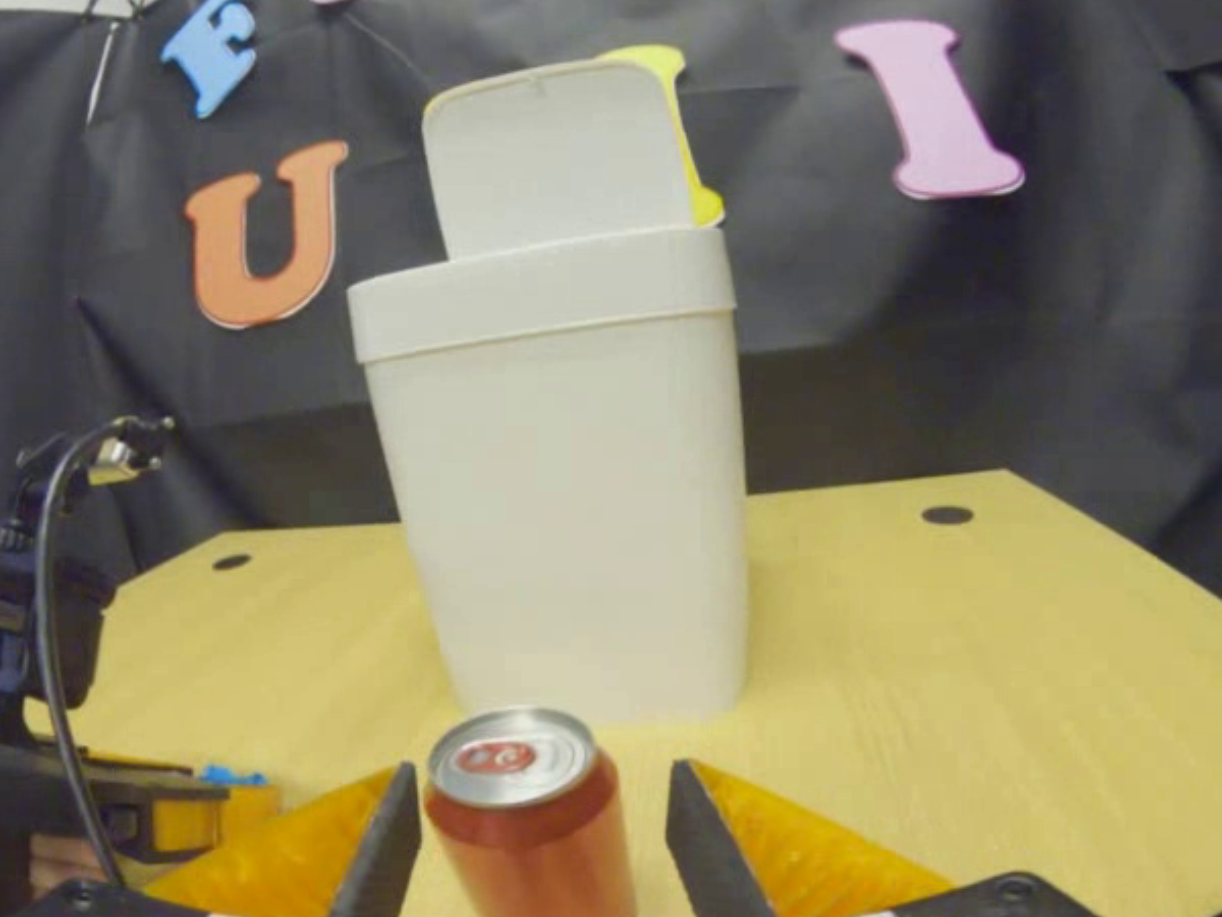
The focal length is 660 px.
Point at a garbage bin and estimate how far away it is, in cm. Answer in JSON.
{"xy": [569, 486], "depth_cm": 32.4}
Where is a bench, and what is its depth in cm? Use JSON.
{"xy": [1068, 699], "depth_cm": 26.4}
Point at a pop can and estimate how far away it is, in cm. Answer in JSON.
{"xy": [530, 834], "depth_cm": 16.6}
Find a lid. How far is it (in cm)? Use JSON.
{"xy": [554, 159], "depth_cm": 42.8}
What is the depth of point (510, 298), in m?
0.289
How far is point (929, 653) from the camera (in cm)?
36.1
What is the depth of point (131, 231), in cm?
87.5
